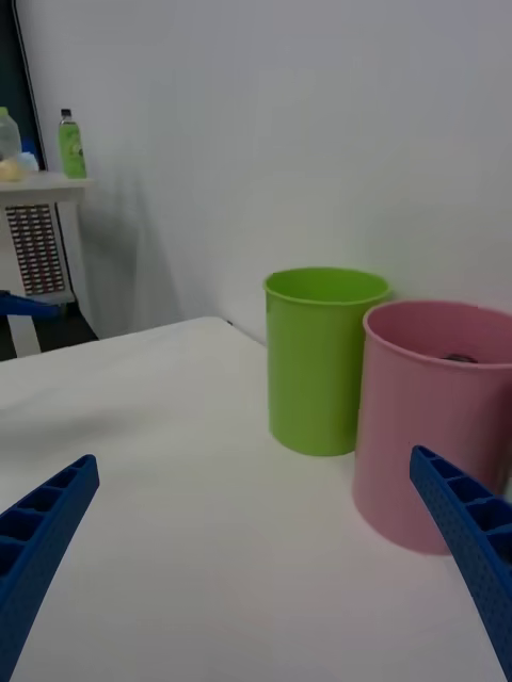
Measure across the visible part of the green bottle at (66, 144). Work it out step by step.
True span: about 6.8 cm
Edges: (59, 146), (81, 142)
Span in pixels = sqrt((81 - 59)^2 + (146 - 142)^2) = 22 px
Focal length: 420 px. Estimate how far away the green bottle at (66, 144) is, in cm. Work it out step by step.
Distance = focal length * true span / span in pixels = 420 * 6.8 / 22 = 129.8 cm
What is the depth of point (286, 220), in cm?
75.2
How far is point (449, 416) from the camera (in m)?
0.356
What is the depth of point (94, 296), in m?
2.522
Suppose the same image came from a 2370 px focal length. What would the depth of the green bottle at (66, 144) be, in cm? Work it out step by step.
Distance = focal length * true span / span in pixels = 2370 * 6.8 / 22 = 732.5 cm
